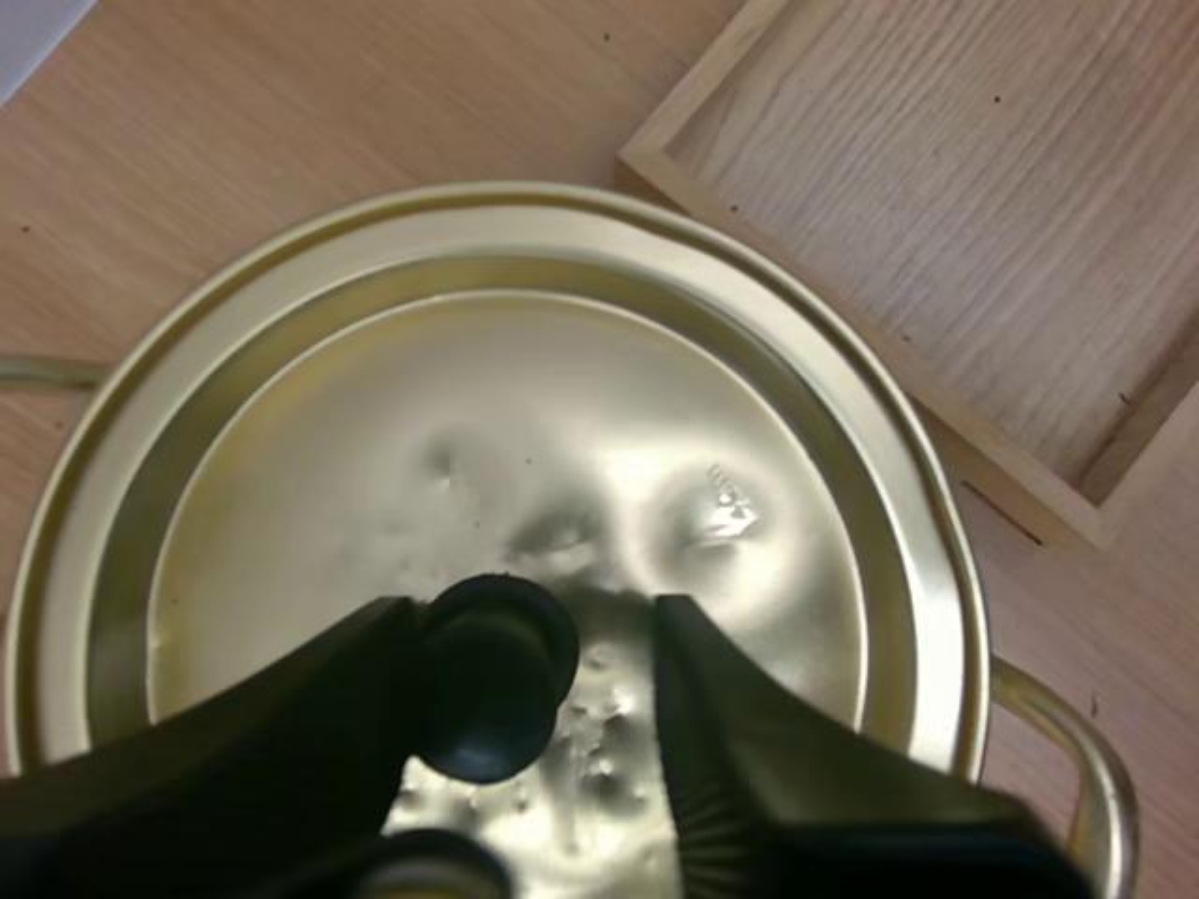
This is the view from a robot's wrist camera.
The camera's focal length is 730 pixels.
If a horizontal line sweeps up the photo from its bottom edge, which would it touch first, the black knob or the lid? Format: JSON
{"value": "the black knob"}
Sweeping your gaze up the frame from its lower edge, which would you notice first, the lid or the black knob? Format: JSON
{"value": "the black knob"}
